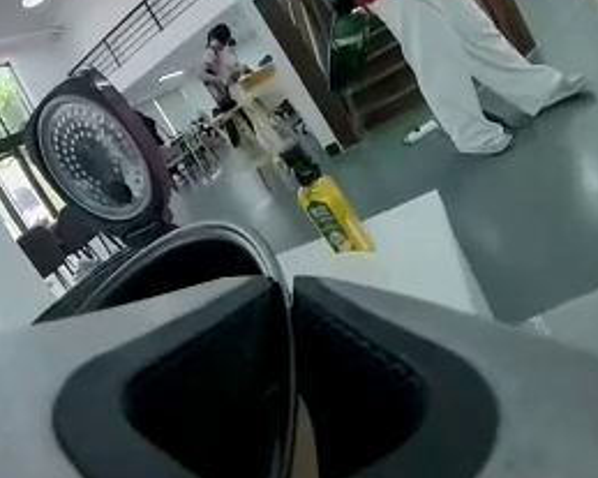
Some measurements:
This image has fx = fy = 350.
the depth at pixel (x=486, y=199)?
about 1.27 m
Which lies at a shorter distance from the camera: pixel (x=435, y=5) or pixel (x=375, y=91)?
pixel (x=435, y=5)
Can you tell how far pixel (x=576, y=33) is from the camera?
about 1.58 m
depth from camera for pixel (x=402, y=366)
about 0.08 m
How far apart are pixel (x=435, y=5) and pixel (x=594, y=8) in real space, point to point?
about 1.70 m
